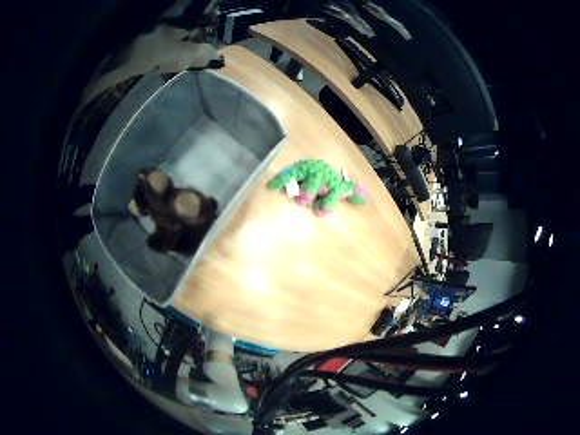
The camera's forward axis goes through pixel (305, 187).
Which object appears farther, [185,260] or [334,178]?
[334,178]

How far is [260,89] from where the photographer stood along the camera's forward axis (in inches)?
12.85

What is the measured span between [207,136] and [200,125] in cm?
3.9

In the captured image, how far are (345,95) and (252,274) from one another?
0.61m

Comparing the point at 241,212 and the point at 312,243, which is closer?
the point at 241,212

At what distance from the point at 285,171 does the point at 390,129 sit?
0.48 m

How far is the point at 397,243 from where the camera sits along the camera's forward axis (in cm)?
56.6

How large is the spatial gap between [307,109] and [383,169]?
2.883ft

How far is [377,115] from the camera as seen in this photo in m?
0.43

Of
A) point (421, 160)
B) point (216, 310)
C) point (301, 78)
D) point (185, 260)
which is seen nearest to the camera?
point (185, 260)

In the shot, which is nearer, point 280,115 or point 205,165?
point 205,165

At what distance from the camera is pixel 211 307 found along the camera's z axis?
26.0 cm

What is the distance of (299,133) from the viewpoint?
374mm

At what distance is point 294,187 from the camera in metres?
0.33

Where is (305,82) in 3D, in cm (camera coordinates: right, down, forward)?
(2.7, -133.1, 124.4)

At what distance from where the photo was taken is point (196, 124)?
254 mm

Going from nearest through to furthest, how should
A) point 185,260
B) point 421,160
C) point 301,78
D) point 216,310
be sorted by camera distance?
point 185,260 → point 216,310 → point 421,160 → point 301,78

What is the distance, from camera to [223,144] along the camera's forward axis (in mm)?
285

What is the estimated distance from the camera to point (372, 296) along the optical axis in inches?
19.73

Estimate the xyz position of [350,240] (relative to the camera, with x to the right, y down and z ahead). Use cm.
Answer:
(16.2, 13.9, 43.9)

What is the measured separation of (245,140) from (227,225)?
0.664ft

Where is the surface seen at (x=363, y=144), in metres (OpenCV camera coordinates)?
(0.420, -0.383, 0.857)

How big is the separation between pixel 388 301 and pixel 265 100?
119.6 cm
